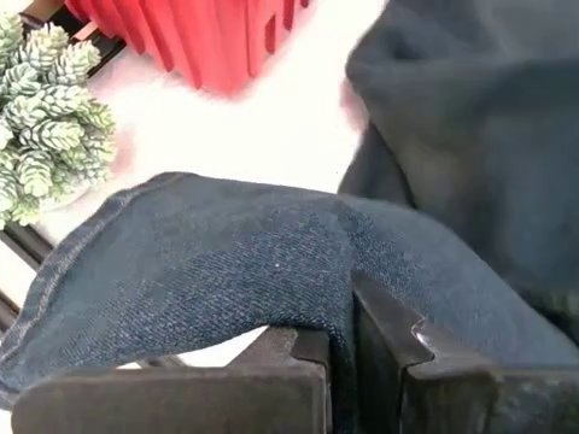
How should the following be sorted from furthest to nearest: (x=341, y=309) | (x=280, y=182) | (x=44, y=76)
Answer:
(x=280, y=182) → (x=44, y=76) → (x=341, y=309)

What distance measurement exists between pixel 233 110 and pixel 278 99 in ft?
0.148

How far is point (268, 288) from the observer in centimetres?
8.7

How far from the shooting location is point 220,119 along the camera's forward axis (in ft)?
1.233

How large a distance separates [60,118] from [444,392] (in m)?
0.291

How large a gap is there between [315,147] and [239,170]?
76 millimetres

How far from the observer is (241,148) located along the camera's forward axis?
37.0 cm

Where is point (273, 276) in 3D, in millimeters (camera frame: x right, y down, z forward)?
(-4, 14, 89)

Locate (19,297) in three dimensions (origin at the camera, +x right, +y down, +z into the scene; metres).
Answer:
(-0.222, 0.066, 0.326)

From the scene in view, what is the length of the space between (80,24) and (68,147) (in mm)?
180

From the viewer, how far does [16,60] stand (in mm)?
250

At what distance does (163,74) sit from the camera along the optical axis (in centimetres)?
38.4

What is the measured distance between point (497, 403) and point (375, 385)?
0.039m

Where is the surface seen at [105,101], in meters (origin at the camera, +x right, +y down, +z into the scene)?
(-0.174, -0.109, 0.375)

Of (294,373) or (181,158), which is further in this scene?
(181,158)

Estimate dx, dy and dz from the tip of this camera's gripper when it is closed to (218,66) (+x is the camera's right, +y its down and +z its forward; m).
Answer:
(-0.069, -0.138, 0.201)

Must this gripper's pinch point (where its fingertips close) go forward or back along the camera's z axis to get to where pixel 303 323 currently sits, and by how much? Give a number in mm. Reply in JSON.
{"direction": "back", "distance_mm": 36}

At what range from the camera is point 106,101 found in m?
0.375

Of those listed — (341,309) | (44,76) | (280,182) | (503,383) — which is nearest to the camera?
(503,383)

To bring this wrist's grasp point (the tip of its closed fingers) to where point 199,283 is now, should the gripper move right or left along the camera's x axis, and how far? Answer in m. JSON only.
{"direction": "left", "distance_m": 0.035}

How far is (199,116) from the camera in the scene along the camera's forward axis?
0.375m

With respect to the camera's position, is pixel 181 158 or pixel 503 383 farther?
pixel 181 158

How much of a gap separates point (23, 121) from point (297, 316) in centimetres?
25.1

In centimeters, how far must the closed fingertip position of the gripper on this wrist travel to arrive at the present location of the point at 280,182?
26.1

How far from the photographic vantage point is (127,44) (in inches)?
15.32

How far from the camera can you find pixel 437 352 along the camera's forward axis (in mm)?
60

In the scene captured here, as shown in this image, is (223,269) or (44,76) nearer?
(223,269)
